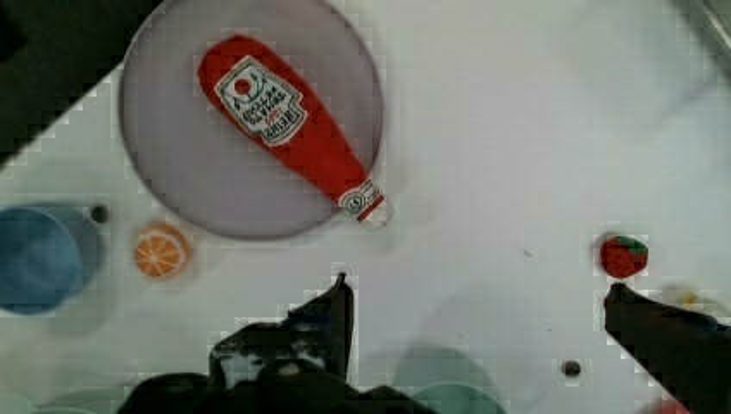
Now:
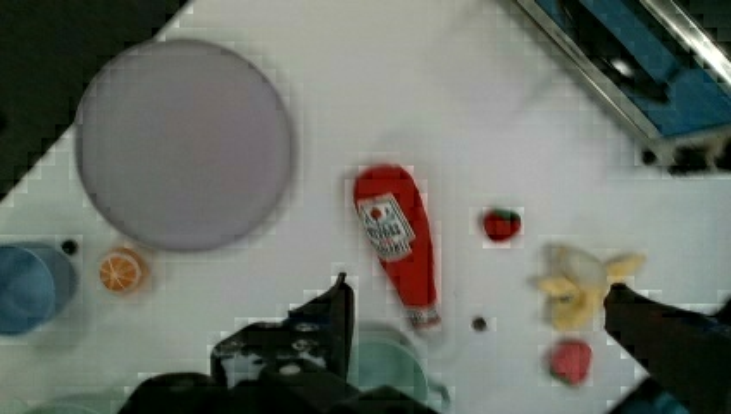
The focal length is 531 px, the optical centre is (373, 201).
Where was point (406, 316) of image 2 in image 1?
hidden
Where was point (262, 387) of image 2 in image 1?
on the gripper
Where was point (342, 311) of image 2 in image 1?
on the gripper
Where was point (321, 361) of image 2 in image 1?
on the gripper
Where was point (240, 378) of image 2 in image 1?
on the gripper
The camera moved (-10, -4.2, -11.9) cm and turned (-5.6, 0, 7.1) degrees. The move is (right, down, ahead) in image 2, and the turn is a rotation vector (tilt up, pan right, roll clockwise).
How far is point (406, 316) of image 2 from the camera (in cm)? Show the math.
In image 1: hidden, so can't triangulate
Estimated depth ~ 63.2 cm
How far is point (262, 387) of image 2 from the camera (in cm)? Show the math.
In image 1: it moves with the camera, so can't triangulate
Estimated depth ~ 10.0 cm
